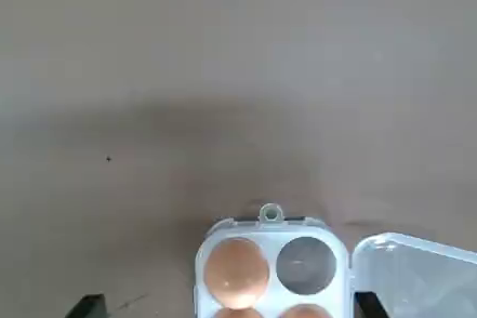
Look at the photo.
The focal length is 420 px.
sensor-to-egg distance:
25.9 centimeters
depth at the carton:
28.4 centimeters
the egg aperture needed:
4.1 centimeters
